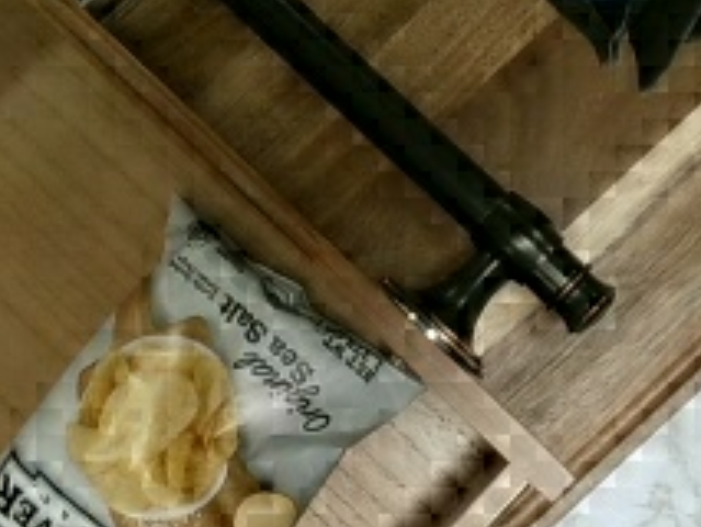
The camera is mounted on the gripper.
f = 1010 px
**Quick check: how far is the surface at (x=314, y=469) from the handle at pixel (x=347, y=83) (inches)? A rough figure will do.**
Roughly 6 inches.

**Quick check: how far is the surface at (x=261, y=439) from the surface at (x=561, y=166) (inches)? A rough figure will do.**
Roughly 7 inches.

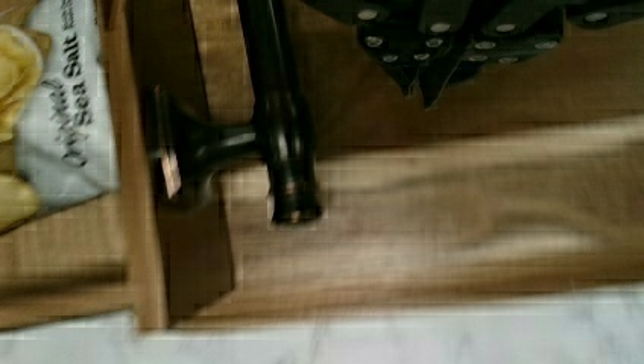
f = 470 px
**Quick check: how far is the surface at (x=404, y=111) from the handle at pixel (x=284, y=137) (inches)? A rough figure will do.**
Roughly 4 inches.

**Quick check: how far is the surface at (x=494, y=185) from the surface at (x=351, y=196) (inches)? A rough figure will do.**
Roughly 3 inches.

